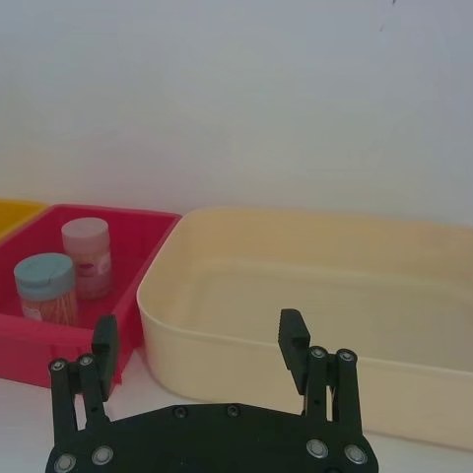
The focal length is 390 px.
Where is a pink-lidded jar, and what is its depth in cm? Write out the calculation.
Location: (85, 236)
Endpoints: (83, 218), (93, 298)
Apparent span = √((93 − 83)² + (298 − 218)²) = 81 px
Physical span ≈ 8.9 cm
Distance from the camera = focal length × physical span / apparent span = 390 × 8.9 / 81 = 42.9 cm
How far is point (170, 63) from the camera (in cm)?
47.1
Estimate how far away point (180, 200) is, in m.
0.543
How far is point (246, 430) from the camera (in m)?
0.106
